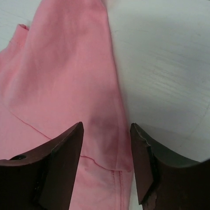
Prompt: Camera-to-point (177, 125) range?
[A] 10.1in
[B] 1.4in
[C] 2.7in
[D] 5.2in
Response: [D] 5.2in

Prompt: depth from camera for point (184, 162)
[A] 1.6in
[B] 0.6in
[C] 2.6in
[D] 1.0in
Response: [C] 2.6in

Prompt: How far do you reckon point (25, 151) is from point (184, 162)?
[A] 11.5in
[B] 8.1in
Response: [B] 8.1in

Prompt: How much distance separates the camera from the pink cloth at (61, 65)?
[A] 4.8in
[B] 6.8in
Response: [B] 6.8in

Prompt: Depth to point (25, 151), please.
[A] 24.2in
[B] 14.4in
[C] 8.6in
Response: [C] 8.6in

